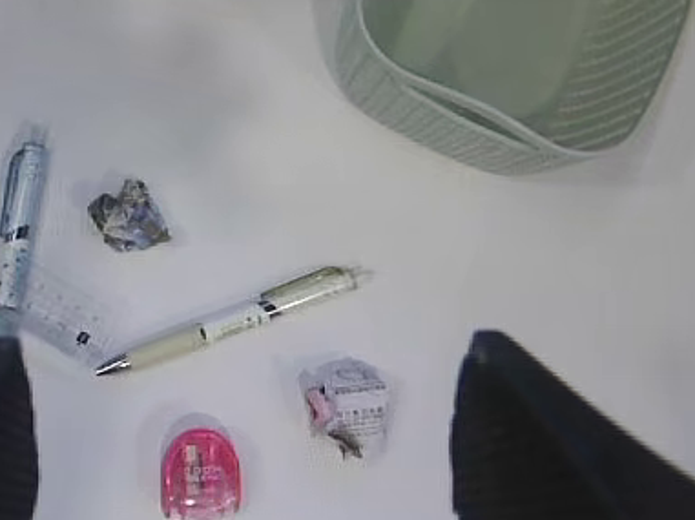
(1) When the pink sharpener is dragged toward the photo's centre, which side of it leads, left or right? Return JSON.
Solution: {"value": "right"}
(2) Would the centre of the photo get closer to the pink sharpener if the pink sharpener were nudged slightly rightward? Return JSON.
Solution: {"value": "yes"}
